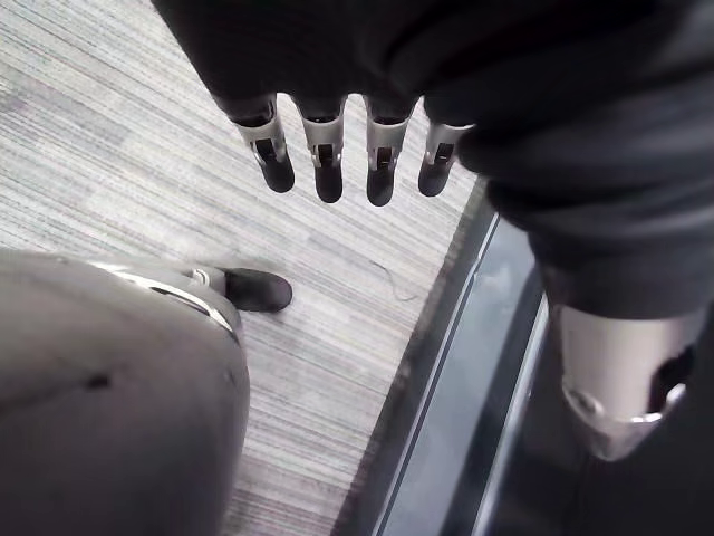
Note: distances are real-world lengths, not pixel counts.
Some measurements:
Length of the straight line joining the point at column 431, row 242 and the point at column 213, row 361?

54.4cm.

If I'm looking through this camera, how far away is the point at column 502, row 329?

53.5cm.

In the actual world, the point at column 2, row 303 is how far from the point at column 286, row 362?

47.9cm.

